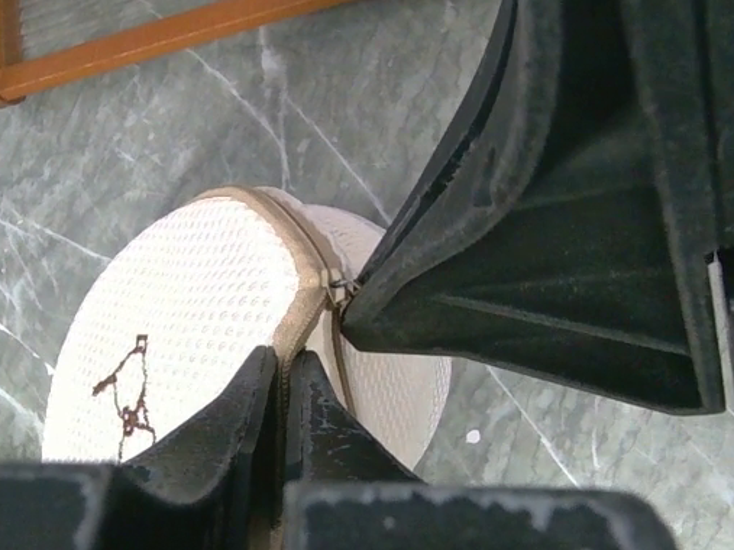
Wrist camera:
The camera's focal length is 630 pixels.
<question>What's the distance from my viewpoint to the spot at pixel [290, 384]? In centimeters, please. Roughly is fine.</question>
<answer>12 centimeters.</answer>
<question>Determine the distance from the spot at pixel [494, 94] to the spot at pixel [173, 103]. In centimeters, please. Roughly is fine.</question>
<answer>31 centimeters.</answer>
<question>Does the spot at pixel [494, 94] sit beyond the 6 centimeters mark from the camera? Answer yes or no.</question>
<answer>Yes.</answer>
<question>Can you tell me which is farther away, the spot at pixel [657, 487] or the spot at pixel [339, 196]?</question>
<answer>The spot at pixel [339, 196].</answer>
<question>Can you tell if the spot at pixel [173, 103] is closer to the camera than the spot at pixel [107, 387]? Answer yes or no.</question>
<answer>No.</answer>
